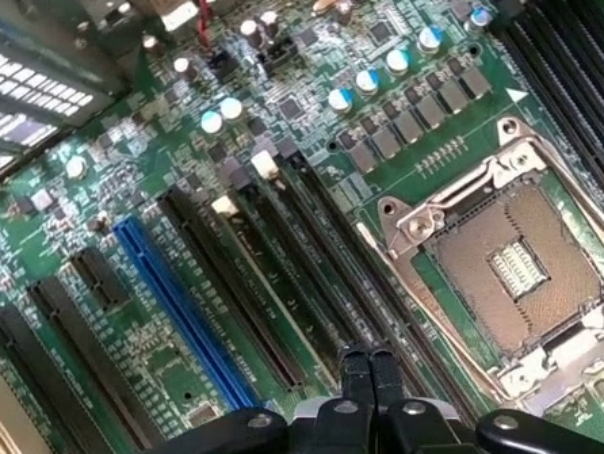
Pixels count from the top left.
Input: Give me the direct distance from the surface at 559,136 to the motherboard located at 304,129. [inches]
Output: approximately 4 inches
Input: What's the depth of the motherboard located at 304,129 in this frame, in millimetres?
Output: approximately 207 millimetres
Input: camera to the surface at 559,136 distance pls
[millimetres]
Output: approximately 200 millimetres
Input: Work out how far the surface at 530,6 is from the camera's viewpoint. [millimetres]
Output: approximately 189 millimetres
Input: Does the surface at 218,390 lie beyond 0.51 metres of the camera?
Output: no
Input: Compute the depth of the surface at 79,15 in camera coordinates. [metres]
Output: approximately 0.19 metres
